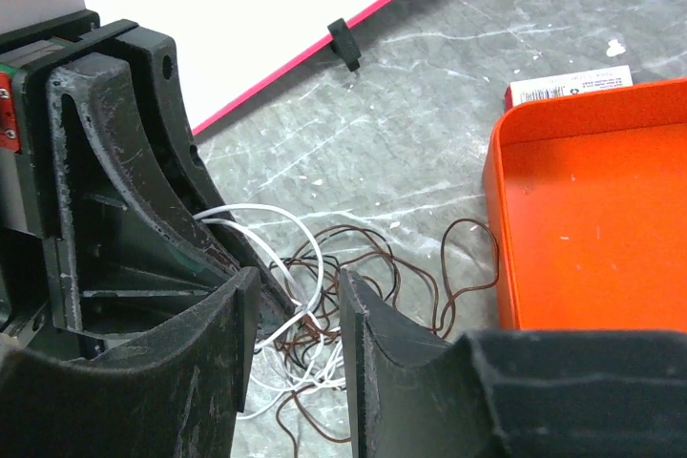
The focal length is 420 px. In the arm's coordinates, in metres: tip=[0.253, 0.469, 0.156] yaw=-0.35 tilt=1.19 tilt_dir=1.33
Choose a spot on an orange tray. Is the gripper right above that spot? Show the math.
Orange tray: at (597, 167)
Where the gripper would land: (365, 316)
Offset right in the image ≈ 0.152 m
Offset up in the image ≈ 0.088 m
Image right, in the arm's axes = (cos(yaw), sin(yaw)) = (cos(-0.35), sin(-0.35)) = (0.939, -0.343)
Image up, in the arm's axes = (-sin(yaw), cos(yaw)) = (0.343, 0.939)
Move = offset right × image right + offset up × image up = 0.152 × (0.939, -0.343) + 0.088 × (0.343, 0.939) = (0.173, 0.030) m
New position = tip + move = (0.253, 0.469) + (0.173, 0.030) = (0.426, 0.499) m
Distance to move = √(0.173² + 0.030²) = 0.176 m
Lined up (within 0.02 m)? 0.176 ≥ 0.02, so no
